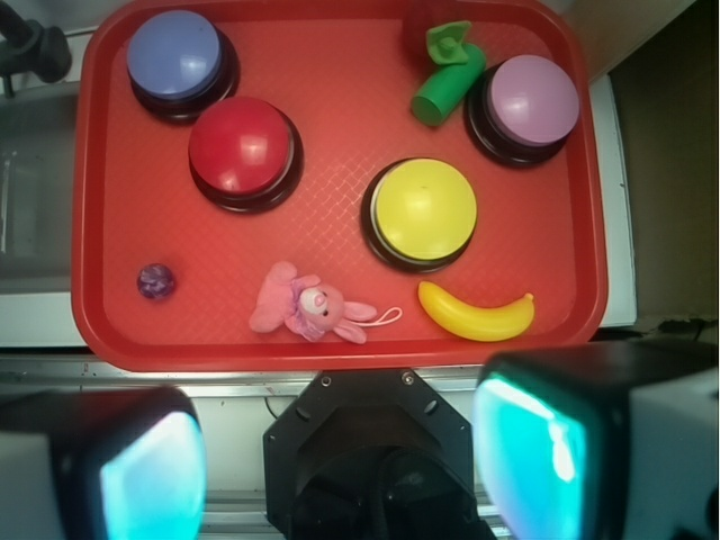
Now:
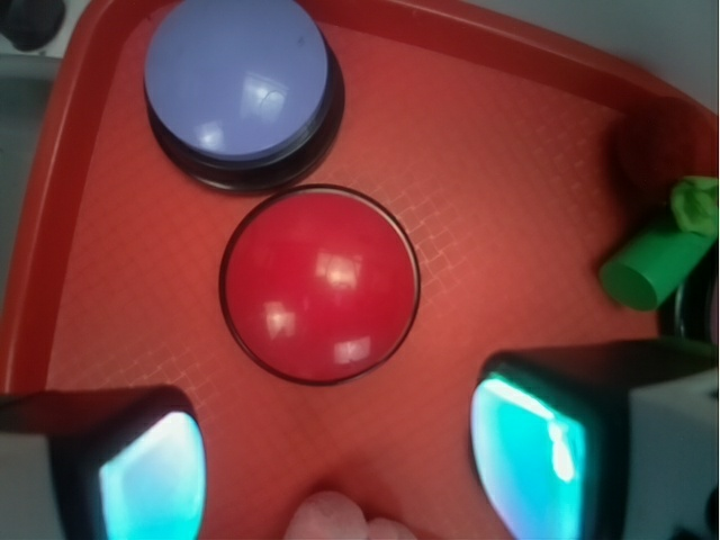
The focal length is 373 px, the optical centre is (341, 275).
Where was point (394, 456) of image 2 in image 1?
[318, 248]
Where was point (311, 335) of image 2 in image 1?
[239, 166]
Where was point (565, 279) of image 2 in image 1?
[395, 122]
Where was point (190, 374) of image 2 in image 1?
[187, 228]
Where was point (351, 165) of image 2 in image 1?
[251, 92]
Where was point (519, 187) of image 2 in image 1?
[351, 78]
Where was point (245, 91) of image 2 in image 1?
[181, 63]
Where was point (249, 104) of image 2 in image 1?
[183, 66]
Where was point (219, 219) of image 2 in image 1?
[185, 140]
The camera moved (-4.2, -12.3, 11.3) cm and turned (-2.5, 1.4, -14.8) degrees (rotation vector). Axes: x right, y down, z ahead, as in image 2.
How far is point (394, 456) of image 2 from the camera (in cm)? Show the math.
Match in image 1: (318, 248)
Lens distortion: small
Corrected for the turn = (318, 248) rotated by (2.5, -1.4, 14.8) degrees = (319, 226)
Parallax in y = 226 - 456 = -230 px
Pixels from centre = 226 - 275 = -49 px
Depth = (focal length * move down - pixels from centre * move ahead) / parallax = (373 * (-12.3) - (-49) * 11.3) / (-230) = (-4587.9 - (-553.7)) / (-230) = -4034.2 / (-230) = 17.5 cm
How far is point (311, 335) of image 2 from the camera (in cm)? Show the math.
Match in image 1: (239, 166)
Lens distortion: small
Corrected for the turn = (239, 166) rotated by (2.5, -1.4, 14.8) degrees = (262, 123)
Parallax in y = 123 - 335 = -212 px
Pixels from centre = 123 - 275 = -152 px
Depth = (focal length * move down - pixels from centre * move ahead) / parallax = (373 * (-12.3) - (-152) * 11.3) / (-212) = (-4587.9 - (-1717.6)) / (-212) = -2870.3 / (-212) = 13.5 cm
